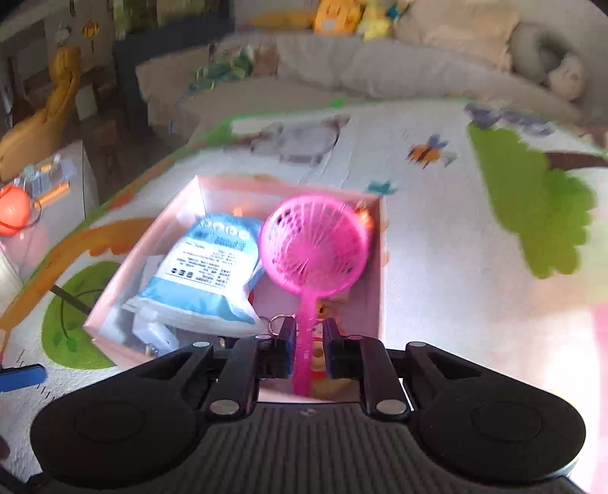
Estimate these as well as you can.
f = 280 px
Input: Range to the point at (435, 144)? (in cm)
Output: Roughly 39.0 cm.
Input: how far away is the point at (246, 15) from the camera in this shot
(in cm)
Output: Roughly 156.1 cm.
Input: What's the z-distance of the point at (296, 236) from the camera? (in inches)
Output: Roughly 8.8 in.
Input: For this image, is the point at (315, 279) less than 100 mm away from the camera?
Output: Nope.
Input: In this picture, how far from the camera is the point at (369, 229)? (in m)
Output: Roughly 0.232 m.
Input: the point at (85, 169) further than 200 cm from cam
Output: Nope.
